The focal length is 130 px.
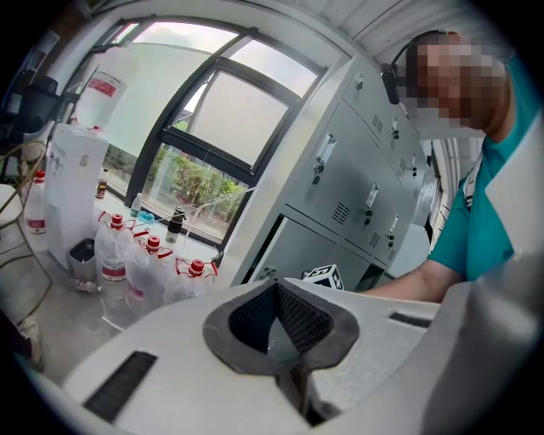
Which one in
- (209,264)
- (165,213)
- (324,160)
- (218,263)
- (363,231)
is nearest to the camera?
(324,160)

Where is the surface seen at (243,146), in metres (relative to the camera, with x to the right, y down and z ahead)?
(-0.250, -0.586, 0.982)

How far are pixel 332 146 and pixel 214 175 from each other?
2.998ft

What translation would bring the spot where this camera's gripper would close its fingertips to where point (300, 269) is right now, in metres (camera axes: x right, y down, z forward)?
(0.090, 0.140, 0.328)

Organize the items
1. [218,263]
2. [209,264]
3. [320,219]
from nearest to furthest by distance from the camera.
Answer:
[320,219]
[209,264]
[218,263]

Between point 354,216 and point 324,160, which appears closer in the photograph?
point 324,160

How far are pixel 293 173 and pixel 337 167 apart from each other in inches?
6.54

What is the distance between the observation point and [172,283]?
1.581 ft

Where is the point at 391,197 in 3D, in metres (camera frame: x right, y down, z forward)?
(0.591, -0.095, 0.506)

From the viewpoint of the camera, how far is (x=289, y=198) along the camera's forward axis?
0.369 m

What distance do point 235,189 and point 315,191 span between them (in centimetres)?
80.6

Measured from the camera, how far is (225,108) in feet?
2.884

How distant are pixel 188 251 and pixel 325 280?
0.933 metres

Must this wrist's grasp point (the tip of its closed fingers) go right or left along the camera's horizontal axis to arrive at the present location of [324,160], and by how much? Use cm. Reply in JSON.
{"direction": "right", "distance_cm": 15.2}

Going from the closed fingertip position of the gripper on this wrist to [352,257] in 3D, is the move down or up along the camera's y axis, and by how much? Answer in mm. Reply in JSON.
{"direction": "down", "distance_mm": 127}

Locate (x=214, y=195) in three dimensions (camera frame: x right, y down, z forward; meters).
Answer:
(-0.490, -0.172, 1.008)

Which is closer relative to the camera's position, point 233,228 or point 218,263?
point 218,263

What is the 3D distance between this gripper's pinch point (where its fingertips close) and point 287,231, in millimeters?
283

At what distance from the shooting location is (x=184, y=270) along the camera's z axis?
1.777ft

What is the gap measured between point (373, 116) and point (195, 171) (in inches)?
47.28

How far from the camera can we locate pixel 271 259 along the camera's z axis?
0.398m

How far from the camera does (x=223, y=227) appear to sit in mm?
1082

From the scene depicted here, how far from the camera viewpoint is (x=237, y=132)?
947mm

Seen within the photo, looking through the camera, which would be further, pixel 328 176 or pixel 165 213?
pixel 165 213

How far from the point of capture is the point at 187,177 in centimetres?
92.8

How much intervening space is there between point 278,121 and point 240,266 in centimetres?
120.8

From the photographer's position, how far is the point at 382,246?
56.3cm
